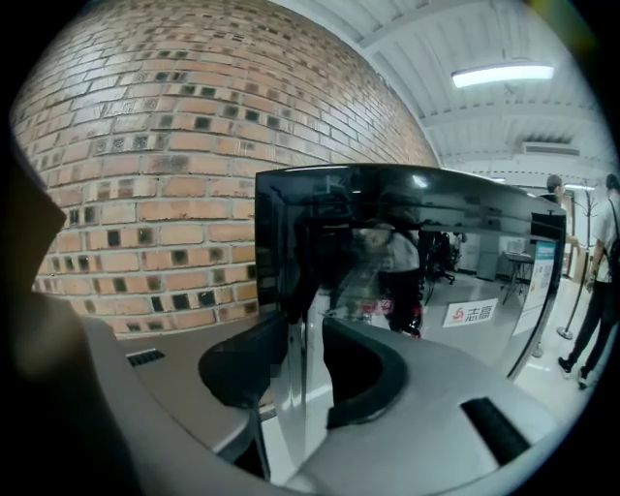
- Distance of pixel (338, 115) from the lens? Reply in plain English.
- In this image, the depth of pixel (338, 115) is roughly 55.8 centimeters.
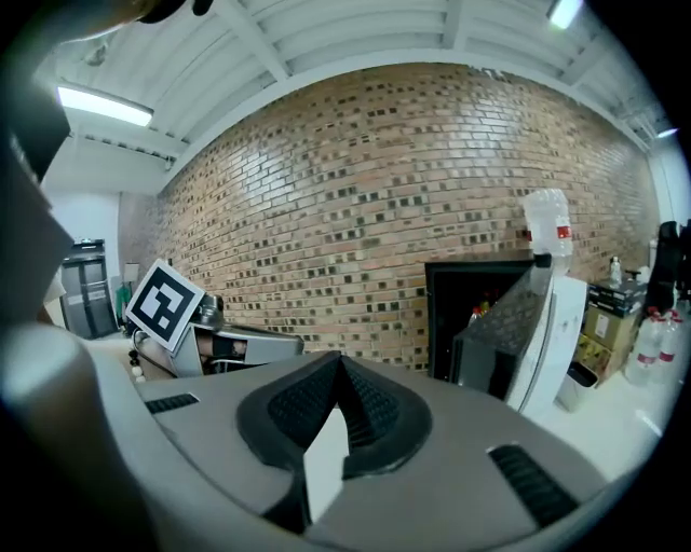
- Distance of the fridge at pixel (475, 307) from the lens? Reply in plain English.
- In this image, the depth of the fridge at pixel (475, 307) is roughly 56.1 centimeters.
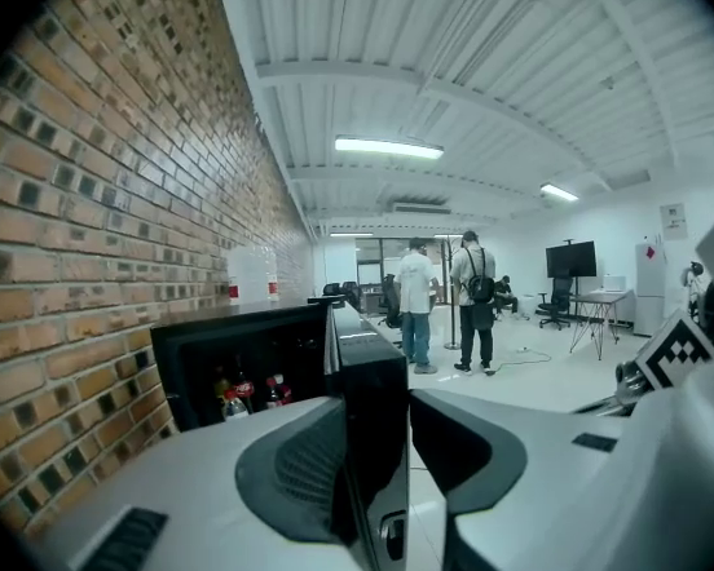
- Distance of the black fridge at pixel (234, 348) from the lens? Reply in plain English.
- In this image, the depth of the black fridge at pixel (234, 348) is roughly 51.3 centimeters.
